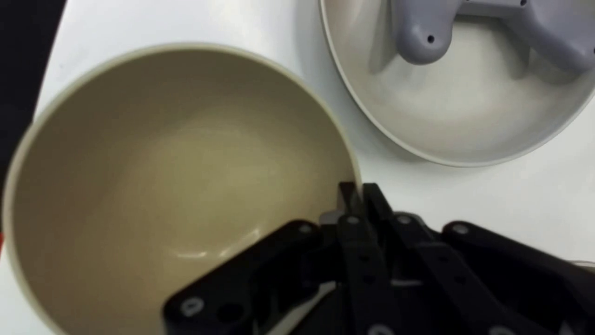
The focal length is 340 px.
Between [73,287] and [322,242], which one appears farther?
[73,287]

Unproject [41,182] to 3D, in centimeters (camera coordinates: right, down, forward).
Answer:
(-10.6, 0.6, 14.0)

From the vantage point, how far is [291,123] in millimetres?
188

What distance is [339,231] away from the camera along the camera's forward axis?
12.1 centimetres

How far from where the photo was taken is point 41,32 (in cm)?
20.4

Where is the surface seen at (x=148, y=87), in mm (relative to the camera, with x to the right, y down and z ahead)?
(-71, -38, 160)

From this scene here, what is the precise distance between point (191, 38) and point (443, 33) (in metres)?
0.155

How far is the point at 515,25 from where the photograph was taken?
239mm

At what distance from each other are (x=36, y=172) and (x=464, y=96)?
0.886 feet

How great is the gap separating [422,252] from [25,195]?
0.148 meters

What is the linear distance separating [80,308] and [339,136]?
140 mm

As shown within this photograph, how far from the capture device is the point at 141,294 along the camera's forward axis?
0.182 meters

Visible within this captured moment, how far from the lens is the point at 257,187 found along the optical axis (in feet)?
0.711

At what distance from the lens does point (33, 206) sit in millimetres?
138

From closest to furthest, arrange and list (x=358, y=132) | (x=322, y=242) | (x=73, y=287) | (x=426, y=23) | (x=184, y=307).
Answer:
(x=184, y=307) → (x=322, y=242) → (x=73, y=287) → (x=426, y=23) → (x=358, y=132)

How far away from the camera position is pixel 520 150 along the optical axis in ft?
0.774

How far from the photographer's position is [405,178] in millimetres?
274

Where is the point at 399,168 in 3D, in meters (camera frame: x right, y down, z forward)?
(0.080, 0.000, 0.271)

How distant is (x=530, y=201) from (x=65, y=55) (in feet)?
1.226

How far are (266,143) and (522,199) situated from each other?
24.1 cm

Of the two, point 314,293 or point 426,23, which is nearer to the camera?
point 314,293

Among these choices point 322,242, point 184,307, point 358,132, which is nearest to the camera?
point 184,307

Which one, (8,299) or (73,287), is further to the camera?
(8,299)
